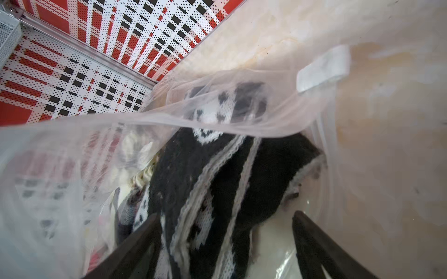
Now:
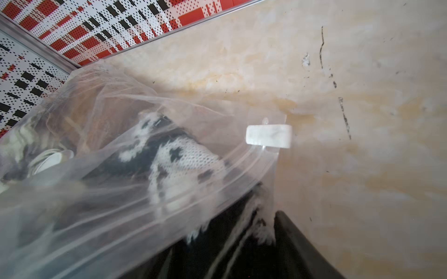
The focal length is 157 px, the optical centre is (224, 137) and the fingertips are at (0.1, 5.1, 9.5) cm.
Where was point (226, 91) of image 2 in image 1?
[278, 60]
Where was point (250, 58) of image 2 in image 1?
[304, 12]
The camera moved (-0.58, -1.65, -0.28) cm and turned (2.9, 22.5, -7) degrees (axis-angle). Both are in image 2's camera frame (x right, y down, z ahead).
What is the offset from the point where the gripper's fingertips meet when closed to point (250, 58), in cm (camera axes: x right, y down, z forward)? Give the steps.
In image 1: (304, 12)
Lens distortion: small, but non-square pixels can throw off triangulation
Depth by eye ~ 23.4 cm
Right of the camera ~ 3.9 cm
Down from the camera ~ -11.1 cm
From the fingertips = (right, down, depth) - fingertips = (3.9, -11.1, 23.4) - (0.1, 5.1, 9.5) = (3.8, -16.2, 13.9) cm
Between the fingers? no
